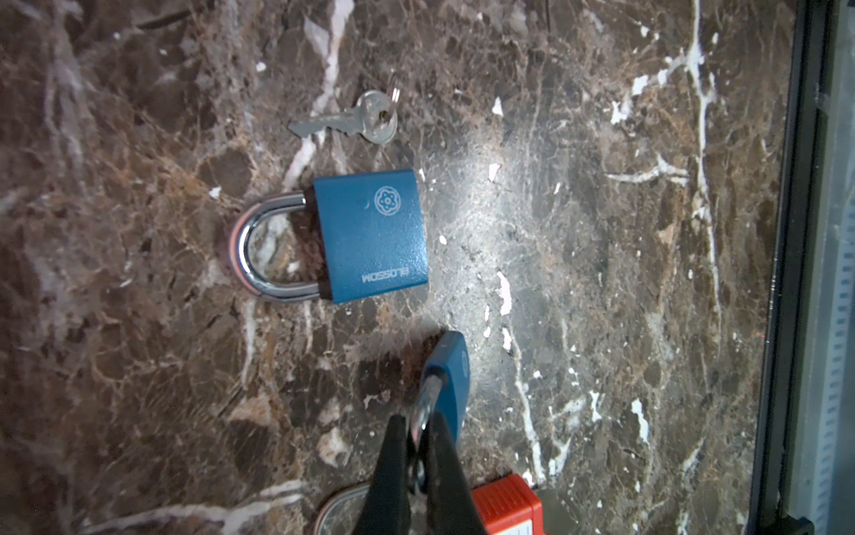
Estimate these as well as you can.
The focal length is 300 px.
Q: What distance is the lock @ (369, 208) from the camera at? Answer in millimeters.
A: about 112 mm
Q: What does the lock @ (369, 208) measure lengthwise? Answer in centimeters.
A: about 7.0 cm
